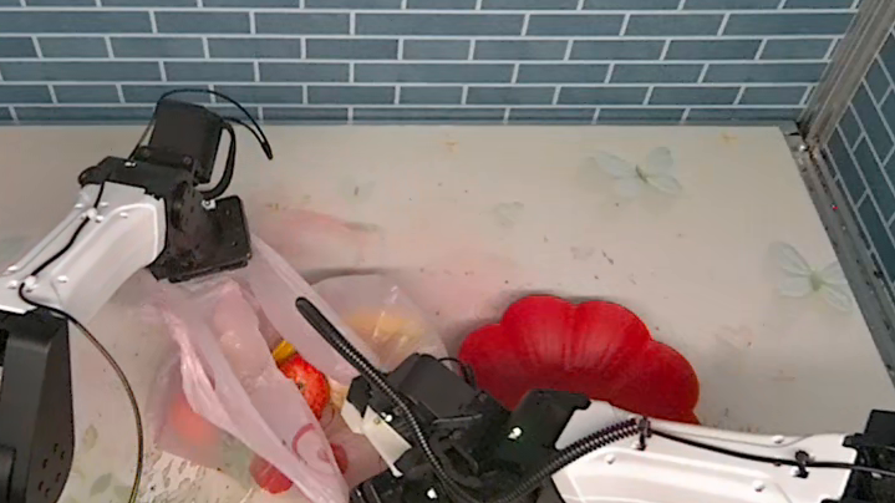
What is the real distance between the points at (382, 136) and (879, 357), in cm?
64.3
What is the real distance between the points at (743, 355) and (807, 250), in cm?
19.0
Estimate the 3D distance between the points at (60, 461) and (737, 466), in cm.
40.1
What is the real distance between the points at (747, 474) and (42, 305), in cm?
41.9
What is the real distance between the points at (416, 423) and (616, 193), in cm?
60.5
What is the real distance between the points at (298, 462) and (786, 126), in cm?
85.7
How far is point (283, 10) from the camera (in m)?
1.128
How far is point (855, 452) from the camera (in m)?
0.491
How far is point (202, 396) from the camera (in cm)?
80.4
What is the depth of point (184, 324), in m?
0.806
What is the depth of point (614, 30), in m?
1.155
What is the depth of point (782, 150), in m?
1.235
